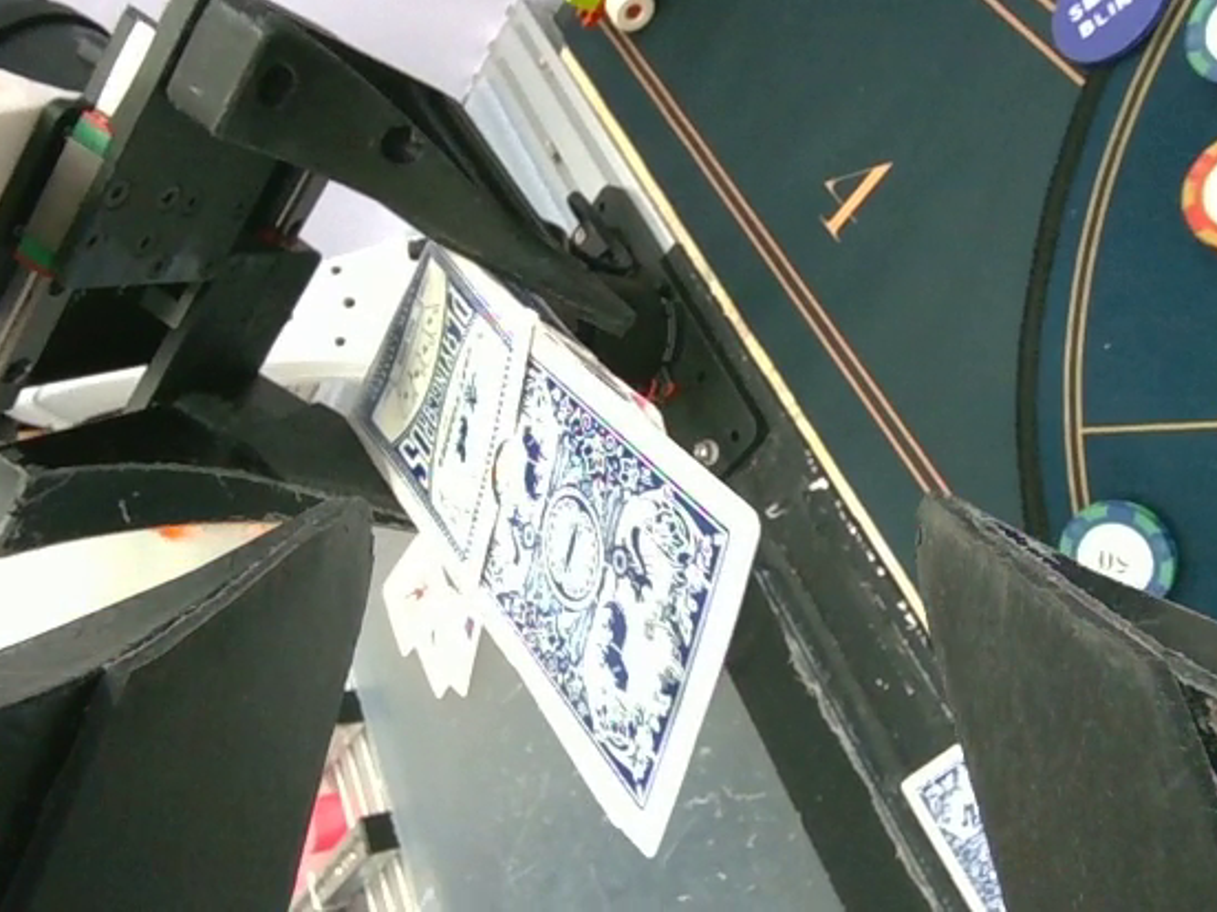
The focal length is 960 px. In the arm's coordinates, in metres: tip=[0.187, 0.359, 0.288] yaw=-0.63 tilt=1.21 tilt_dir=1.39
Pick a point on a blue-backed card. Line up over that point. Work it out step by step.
Blue-backed card: at (625, 543)
Where the gripper would land: (660, 566)
Gap right in the picture ~ -0.010 m
Gap up in the picture ~ 0.004 m
Picture right, in the arm's axes = (cos(yaw), sin(yaw)) = (cos(-0.63), sin(-0.63)) = (0.808, -0.589)
Picture up, in the arm's axes = (-sin(yaw), cos(yaw)) = (0.589, 0.808)
Move = gap right * picture right + gap up * picture up = -0.010 * (0.808, -0.589) + 0.004 * (0.589, 0.808) = (-0.006, 0.009) m
Target = tip + move = (0.187, 0.359) + (-0.006, 0.009) = (0.181, 0.368) m
Distance to move = sqrt((-0.006)**2 + 0.009**2) = 0.011 m
Already lined up (within 0.02 m)? 0.011 < 0.02, so yes
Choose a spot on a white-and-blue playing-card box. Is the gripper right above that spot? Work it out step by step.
White-and-blue playing-card box: at (444, 384)
Where the gripper would land: (660, 566)
Gap right in the picture ~ -0.081 m
Gap up in the picture ~ 0.043 m
Picture right, in the arm's axes = (cos(yaw), sin(yaw)) = (cos(-0.63), sin(-0.63)) = (0.808, -0.589)
Picture up, in the arm's axes = (-sin(yaw), cos(yaw)) = (0.589, 0.808)
Move = gap right * picture right + gap up * picture up = -0.081 * (0.808, -0.589) + 0.043 * (0.589, 0.808) = (-0.040, 0.082) m
Target = tip + move = (0.187, 0.359) + (-0.040, 0.082) = (0.147, 0.441) m
Distance to move = sqrt((-0.040)**2 + 0.082**2) = 0.091 m
Lined up (within 0.02 m)? 0.091 >= 0.02, so no
